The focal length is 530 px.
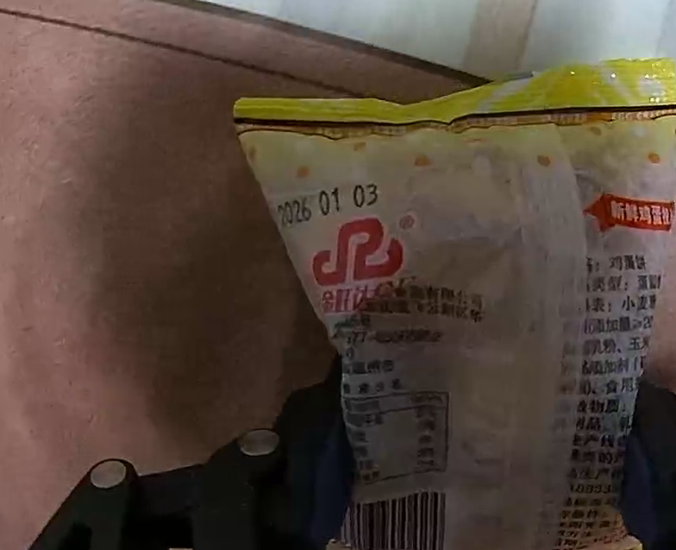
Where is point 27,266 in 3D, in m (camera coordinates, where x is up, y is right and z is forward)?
(-0.001, -0.109, 0.162)

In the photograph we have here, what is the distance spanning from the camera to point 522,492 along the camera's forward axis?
0.304 ft

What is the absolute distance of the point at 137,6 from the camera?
0.130 metres

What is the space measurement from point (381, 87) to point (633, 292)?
0.071 metres

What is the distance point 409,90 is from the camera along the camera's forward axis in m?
0.115

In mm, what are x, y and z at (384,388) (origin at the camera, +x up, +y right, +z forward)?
(-21, 8, 97)

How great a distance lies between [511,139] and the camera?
0.087 meters

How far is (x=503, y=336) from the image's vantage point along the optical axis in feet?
0.298

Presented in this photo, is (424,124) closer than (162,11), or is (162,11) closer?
(424,124)

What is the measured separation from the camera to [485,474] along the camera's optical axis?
0.094 meters

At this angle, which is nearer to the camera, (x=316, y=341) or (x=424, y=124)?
(x=424, y=124)

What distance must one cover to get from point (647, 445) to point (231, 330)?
0.105m

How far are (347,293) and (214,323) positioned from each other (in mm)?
60

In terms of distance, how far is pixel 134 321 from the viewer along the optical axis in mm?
152

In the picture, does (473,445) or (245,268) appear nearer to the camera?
(473,445)

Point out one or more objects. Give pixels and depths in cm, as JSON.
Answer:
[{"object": "yellow-edged cake packet", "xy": [467, 270], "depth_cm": 9.1}]

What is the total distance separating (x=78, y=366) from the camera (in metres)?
0.164
